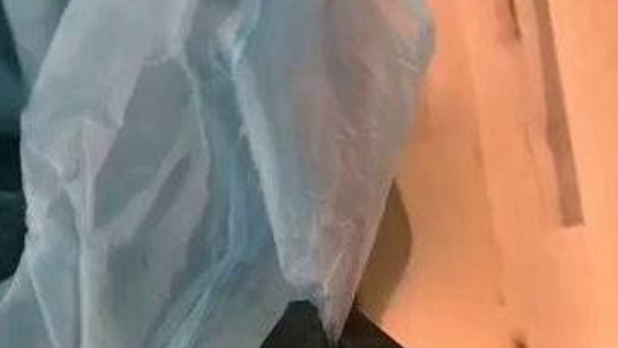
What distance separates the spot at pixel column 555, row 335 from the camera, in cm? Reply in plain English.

Along the camera's viewing axis, the spot at pixel column 555, row 335 is 30.9 cm out.

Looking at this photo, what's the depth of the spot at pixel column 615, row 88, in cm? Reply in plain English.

The spot at pixel column 615, row 88 is at a depth of 31.8 cm.

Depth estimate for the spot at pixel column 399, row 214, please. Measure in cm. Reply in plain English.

Looking through the camera, the spot at pixel column 399, row 214 is about 34.4 cm away.

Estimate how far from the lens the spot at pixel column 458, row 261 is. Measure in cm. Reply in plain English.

The range from the camera to the spot at pixel column 458, row 261 is 32.9 cm.

